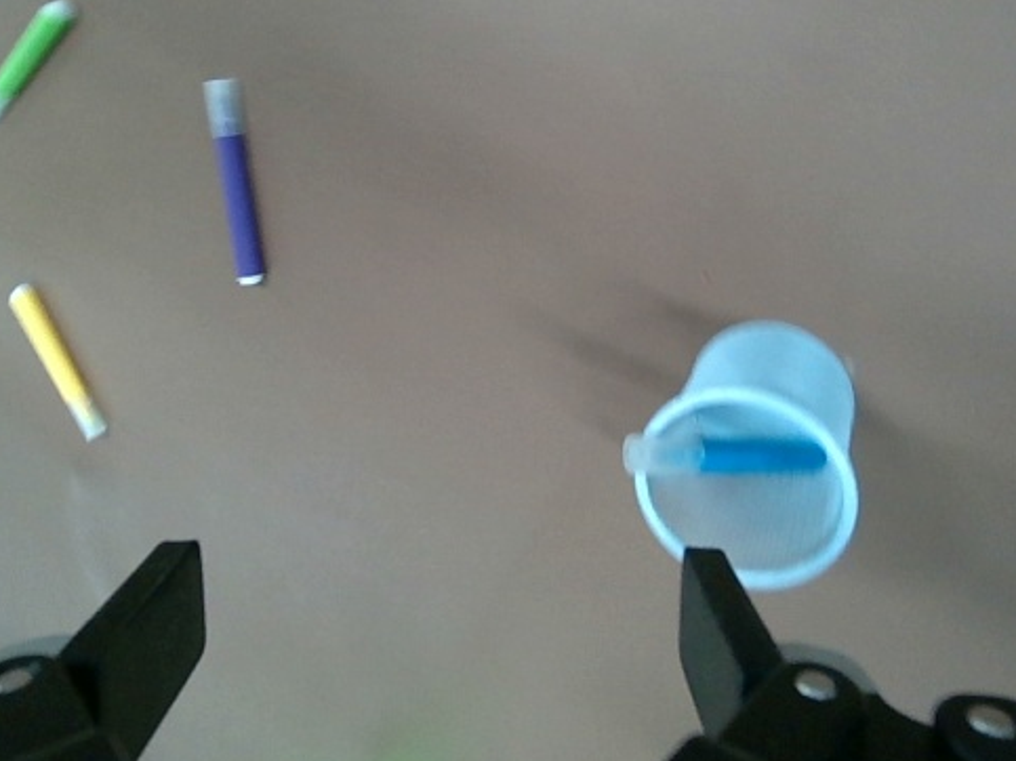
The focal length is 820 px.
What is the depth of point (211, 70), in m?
0.516
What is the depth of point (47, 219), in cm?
61.7
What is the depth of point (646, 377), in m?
0.445
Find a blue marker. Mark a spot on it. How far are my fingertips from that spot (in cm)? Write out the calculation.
Where the fingertips would meet: pixel (449, 566), depth ≈ 16.4 cm
Blue marker: pixel (219, 93), depth ≈ 51.0 cm
Forward = object depth − fingertip depth = 51.0 − 16.4 = 34.6 cm
Right of the fingertips ≈ -16.7 cm
Down from the fingertips ≈ -17.1 cm
Straight-line distance = √(forward² + right² + down²) = √(34.6² + (-16.7)² + (-17.1)²) = 42.1 cm
